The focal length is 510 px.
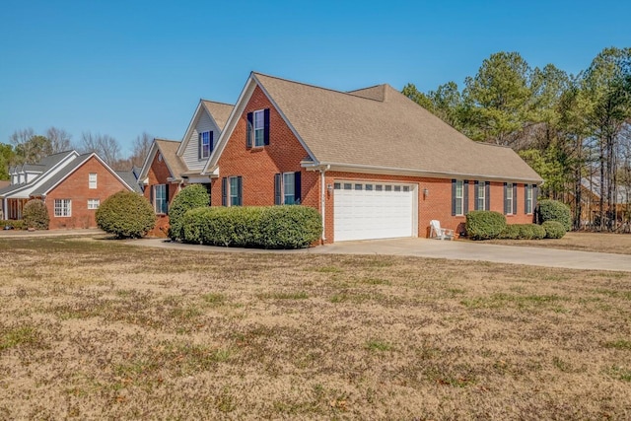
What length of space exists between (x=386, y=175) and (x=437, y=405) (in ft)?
55.7

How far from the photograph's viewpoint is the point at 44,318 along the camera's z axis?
272 inches

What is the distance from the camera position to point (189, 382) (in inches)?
182

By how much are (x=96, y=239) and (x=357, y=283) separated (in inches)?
769

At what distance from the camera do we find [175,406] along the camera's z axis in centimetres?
411

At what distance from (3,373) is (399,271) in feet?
28.1

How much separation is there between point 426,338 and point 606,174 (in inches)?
1354

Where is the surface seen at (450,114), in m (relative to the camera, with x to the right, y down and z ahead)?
(11.11, -7.90, 41.97)

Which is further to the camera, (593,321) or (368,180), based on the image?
(368,180)

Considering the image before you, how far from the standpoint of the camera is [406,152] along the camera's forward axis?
2245 cm

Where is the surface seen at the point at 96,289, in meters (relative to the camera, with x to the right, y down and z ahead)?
(-4.02, 1.44, 9.30)

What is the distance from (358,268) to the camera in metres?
12.4

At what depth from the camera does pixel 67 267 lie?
1268 cm

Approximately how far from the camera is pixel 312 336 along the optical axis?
19.9ft

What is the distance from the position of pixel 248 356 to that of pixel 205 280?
5.26m

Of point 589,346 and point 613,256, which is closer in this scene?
point 589,346

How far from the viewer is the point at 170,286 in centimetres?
962

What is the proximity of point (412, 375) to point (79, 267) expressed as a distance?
1038 centimetres

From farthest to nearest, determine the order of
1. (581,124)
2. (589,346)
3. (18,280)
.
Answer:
(581,124)
(18,280)
(589,346)

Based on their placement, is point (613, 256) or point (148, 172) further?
point (148, 172)

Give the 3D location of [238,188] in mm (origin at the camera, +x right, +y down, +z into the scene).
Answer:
(-3441, -964, 22594)

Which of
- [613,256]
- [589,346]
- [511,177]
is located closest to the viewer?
[589,346]

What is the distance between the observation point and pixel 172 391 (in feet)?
14.5
